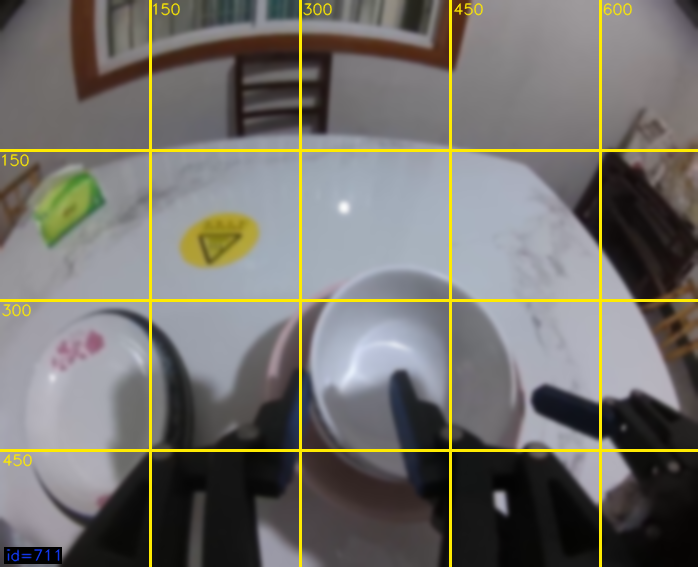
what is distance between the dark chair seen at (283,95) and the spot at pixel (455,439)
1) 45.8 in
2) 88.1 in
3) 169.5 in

1) 45.8 in

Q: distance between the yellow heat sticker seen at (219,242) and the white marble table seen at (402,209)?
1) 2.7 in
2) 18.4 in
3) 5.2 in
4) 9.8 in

4) 9.8 in

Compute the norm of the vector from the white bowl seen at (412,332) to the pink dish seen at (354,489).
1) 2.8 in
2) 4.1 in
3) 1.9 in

2) 4.1 in

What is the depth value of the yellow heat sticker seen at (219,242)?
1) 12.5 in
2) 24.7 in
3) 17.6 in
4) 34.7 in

1) 12.5 in

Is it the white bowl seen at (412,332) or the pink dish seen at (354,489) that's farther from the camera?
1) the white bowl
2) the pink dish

1) the white bowl

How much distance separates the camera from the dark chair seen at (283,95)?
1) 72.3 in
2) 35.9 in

2) 35.9 in

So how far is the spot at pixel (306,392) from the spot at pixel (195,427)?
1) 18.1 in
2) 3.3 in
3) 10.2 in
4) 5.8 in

4) 5.8 in

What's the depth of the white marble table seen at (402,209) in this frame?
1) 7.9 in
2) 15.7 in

2) 15.7 in

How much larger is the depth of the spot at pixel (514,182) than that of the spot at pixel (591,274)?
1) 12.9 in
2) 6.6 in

2) 6.6 in

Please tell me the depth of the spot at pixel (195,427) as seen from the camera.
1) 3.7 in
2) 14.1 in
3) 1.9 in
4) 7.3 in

4) 7.3 in

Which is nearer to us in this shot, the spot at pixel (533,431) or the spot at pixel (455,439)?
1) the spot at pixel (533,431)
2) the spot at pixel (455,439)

2) the spot at pixel (455,439)

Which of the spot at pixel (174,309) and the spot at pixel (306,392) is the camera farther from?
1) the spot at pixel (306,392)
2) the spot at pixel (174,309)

2) the spot at pixel (174,309)

